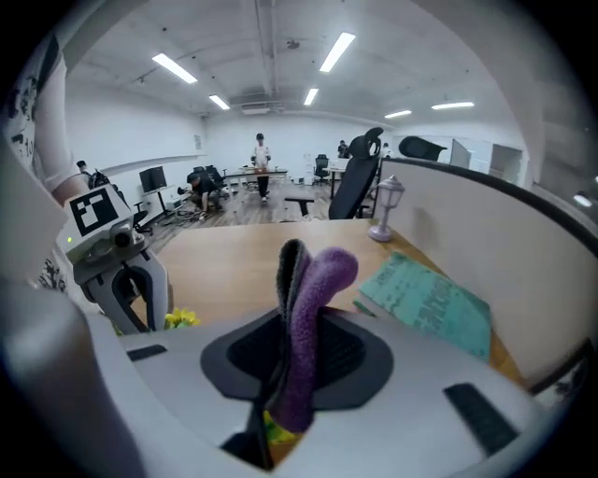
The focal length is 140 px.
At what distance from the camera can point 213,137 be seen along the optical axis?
13.985 feet

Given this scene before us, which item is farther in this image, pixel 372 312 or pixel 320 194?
pixel 320 194

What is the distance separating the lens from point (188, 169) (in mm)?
3575

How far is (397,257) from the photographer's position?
27.6cm

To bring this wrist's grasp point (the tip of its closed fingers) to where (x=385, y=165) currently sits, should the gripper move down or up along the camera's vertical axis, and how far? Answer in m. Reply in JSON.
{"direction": "up", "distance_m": 0.320}

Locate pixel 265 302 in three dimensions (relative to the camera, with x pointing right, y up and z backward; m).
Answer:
(-0.058, -0.117, -0.233)

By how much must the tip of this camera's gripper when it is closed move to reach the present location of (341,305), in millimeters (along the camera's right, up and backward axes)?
(81, -68, -117)

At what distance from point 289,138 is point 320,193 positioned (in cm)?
272.2

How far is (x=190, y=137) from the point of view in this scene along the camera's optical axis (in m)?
3.38

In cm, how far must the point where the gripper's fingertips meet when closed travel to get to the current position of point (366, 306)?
17.0

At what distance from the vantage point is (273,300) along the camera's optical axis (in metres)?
0.24

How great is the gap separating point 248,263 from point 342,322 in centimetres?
28.9

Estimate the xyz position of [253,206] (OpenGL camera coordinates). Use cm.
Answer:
(-104.9, 68.5, -315.2)

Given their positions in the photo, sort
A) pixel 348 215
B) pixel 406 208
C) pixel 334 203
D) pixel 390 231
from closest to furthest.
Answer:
pixel 406 208 → pixel 390 231 → pixel 348 215 → pixel 334 203

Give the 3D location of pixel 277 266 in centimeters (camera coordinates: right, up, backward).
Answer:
(-4.9, -6.9, -31.3)

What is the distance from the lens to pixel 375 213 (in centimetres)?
56.6

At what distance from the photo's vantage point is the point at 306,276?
99 mm

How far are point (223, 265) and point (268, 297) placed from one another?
0.497ft

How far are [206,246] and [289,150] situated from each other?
5596 mm

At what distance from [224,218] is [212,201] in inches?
30.99

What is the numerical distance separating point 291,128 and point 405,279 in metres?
6.04

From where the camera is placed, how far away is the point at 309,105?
4.01 m

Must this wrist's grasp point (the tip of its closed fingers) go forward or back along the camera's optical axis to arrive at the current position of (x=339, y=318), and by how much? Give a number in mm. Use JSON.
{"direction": "back", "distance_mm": 29}

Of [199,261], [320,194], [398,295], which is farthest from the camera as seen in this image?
[320,194]

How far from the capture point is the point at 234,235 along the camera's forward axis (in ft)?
1.44

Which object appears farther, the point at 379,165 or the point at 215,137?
the point at 215,137

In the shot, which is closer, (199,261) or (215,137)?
(199,261)
